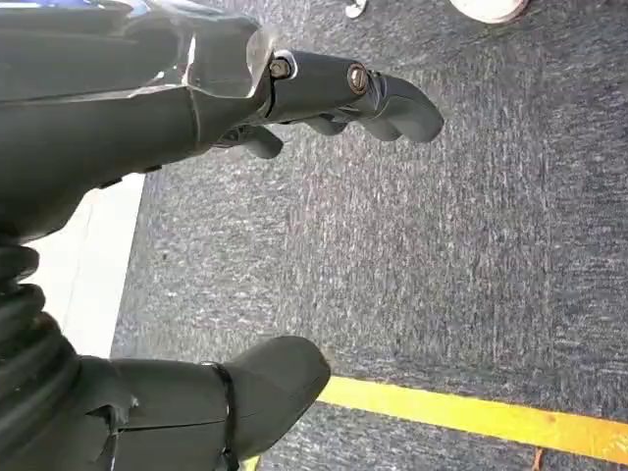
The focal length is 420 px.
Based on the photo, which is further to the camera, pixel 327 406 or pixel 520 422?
pixel 327 406

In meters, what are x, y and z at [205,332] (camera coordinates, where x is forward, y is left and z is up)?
(0.923, 0.234, -0.210)

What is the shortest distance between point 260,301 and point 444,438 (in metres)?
0.422

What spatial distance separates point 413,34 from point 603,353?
0.597 meters

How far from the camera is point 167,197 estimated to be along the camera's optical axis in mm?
1126

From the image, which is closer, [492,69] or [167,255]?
[492,69]

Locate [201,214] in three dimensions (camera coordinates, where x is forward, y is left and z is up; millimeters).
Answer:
(1017, 266, 50)

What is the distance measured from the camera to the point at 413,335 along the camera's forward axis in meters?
0.630

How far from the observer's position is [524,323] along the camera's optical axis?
21.12 inches

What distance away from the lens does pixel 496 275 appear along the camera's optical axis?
573 mm

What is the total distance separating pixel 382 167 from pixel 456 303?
270mm

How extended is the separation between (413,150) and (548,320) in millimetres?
336

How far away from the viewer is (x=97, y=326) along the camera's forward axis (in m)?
1.140

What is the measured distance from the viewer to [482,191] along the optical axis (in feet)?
2.006

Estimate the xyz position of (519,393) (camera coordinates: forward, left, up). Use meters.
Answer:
(0.522, -0.263, -0.203)

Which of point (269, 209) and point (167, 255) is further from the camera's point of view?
point (167, 255)

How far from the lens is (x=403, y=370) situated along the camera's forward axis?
2.060 feet

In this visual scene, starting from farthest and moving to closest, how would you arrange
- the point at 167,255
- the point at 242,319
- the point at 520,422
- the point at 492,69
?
the point at 167,255
the point at 242,319
the point at 492,69
the point at 520,422

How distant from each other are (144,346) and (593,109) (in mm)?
1038

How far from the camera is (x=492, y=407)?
539 millimetres

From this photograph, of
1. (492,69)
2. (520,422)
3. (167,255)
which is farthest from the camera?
(167,255)

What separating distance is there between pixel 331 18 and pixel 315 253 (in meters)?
0.511

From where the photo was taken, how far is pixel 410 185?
0.689m
